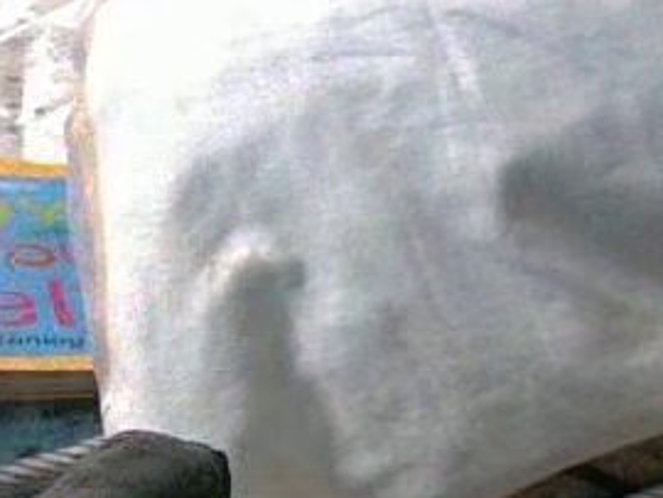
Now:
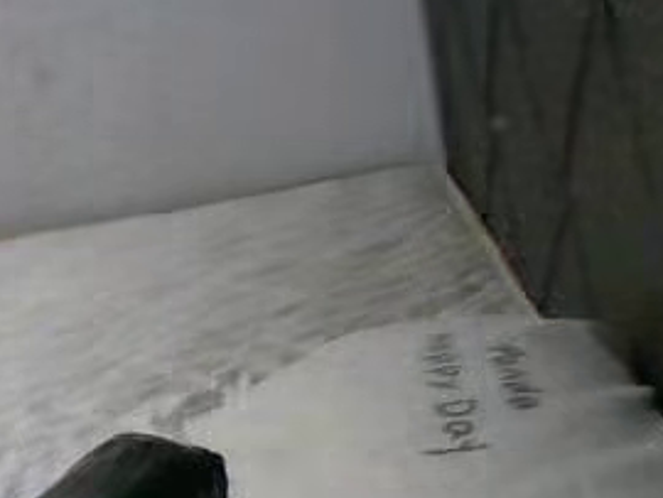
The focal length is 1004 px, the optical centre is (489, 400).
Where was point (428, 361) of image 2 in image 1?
out of view
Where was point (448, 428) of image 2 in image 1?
out of view
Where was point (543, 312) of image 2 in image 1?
out of view
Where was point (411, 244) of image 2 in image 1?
out of view
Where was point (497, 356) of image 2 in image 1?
out of view
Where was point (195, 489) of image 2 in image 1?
on the gripper
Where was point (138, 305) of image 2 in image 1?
out of view
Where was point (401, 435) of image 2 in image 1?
out of view
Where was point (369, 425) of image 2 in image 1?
out of view
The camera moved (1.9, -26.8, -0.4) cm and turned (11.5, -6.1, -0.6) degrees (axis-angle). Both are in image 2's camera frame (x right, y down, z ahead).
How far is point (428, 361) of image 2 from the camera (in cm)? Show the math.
Same point in image 1: out of view, so can't triangulate
Estimated depth ≈ 59.7 cm
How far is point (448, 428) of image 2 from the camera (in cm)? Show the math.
Same point in image 1: out of view, so can't triangulate
Estimated depth ≈ 52.3 cm
